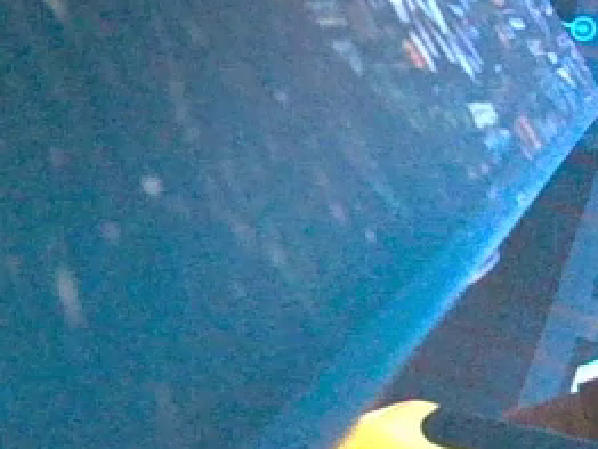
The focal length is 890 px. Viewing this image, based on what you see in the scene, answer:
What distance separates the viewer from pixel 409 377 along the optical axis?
69.7cm

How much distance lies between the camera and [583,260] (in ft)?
2.154

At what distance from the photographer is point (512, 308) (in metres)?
0.672

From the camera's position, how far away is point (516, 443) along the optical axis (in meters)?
0.126

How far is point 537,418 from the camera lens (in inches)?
6.90
